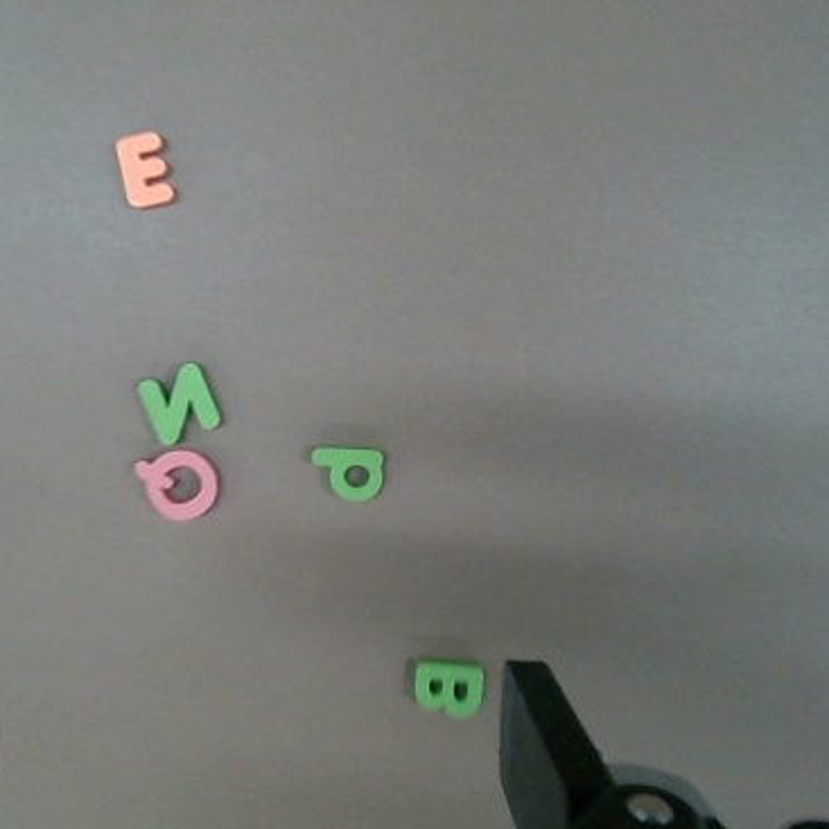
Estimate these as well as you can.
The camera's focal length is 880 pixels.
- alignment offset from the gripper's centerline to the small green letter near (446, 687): right: 8 cm, then down: 11 cm
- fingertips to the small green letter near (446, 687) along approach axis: 24 cm
